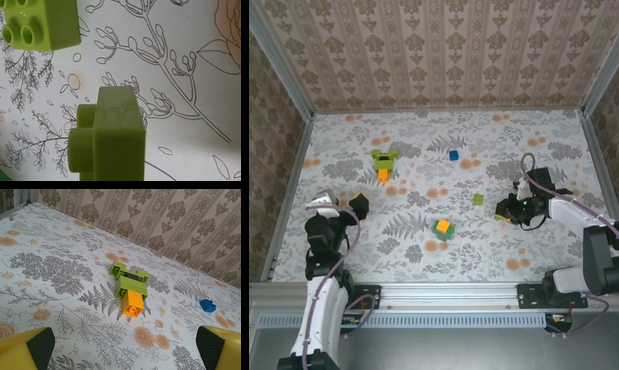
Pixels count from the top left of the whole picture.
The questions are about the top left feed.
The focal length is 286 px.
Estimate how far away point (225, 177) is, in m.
0.110
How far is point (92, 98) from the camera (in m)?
0.144
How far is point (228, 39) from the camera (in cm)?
9.2
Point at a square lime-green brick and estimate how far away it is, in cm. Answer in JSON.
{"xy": [39, 12], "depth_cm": 11.9}
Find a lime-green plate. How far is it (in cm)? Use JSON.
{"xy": [119, 178], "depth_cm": 5.5}
